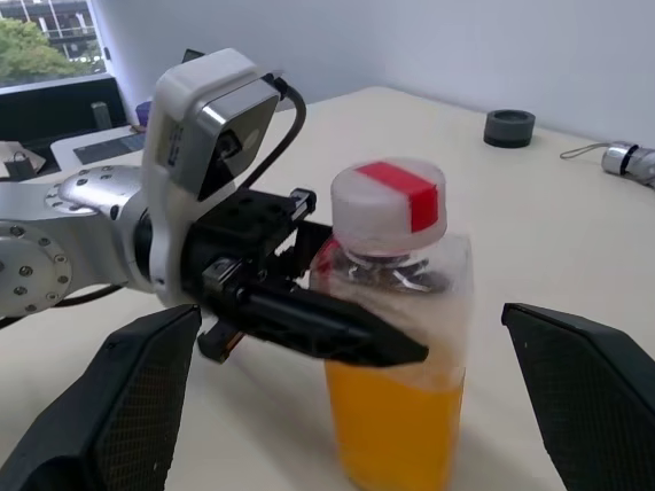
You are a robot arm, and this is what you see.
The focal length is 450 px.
(1) What would you say the width of the cap seen at x=389, y=209 is?
Options: 14.9 cm | 3.5 cm | 7.2 cm | 1.7 cm
Solution: 3.5 cm
